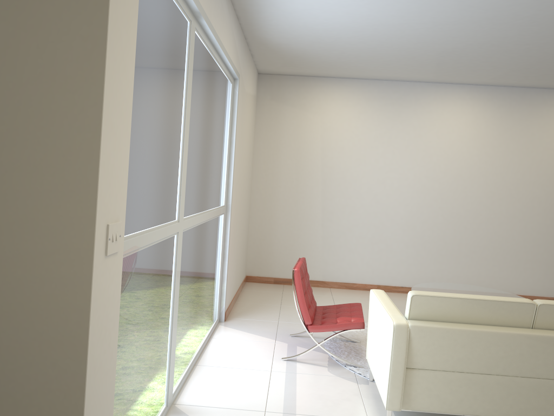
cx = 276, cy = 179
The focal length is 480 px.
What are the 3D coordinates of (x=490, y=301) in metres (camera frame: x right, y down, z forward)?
(1.33, 0.76, 2.99)

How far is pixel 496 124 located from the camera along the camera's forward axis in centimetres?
716

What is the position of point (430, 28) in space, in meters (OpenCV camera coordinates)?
(1.55, -1.52, 4.83)

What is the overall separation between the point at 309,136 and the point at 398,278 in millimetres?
2533

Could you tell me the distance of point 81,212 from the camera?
1.50 metres

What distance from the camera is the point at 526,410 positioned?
3.03m

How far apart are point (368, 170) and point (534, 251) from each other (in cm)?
272

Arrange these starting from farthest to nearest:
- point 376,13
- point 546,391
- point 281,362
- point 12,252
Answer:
point 376,13, point 281,362, point 546,391, point 12,252

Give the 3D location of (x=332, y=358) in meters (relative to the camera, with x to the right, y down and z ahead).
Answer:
(0.51, 1.62, 4.33)

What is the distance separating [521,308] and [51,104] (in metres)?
2.88

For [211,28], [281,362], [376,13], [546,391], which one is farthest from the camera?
[376,13]

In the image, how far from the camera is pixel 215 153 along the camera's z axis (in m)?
4.43

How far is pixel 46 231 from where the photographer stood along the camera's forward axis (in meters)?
1.51

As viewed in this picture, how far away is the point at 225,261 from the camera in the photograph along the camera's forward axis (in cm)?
521

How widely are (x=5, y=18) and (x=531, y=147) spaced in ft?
23.9

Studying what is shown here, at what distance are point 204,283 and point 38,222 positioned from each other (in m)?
2.89

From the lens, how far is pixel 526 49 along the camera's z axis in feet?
17.4

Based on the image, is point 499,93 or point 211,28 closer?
point 211,28

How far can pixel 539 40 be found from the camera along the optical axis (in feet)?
16.4

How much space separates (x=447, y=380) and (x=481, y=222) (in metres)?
4.64

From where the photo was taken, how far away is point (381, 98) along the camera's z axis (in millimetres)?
7242

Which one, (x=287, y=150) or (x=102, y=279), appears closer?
(x=102, y=279)

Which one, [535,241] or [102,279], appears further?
[535,241]
